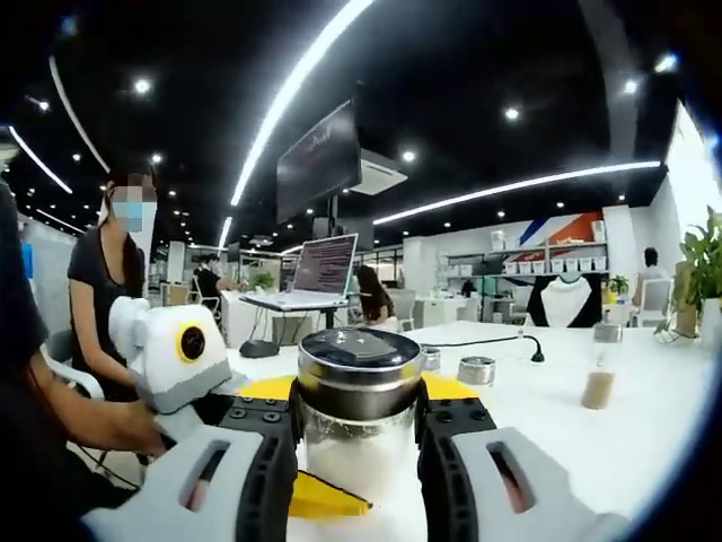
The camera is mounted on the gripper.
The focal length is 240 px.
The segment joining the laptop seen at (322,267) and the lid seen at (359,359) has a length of eighty-three centimetres.
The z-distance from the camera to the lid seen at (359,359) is nine centimetres.
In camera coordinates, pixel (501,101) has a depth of one hundred seventy-seven centimetres.
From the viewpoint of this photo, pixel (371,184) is three hundred forty-six centimetres away.
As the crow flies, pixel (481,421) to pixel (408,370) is four centimetres.
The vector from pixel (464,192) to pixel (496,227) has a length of one hundred sixty-one centimetres.
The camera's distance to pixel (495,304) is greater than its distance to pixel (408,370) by four hundred thirty-five centimetres.
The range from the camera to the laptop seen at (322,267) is ninety-one centimetres.
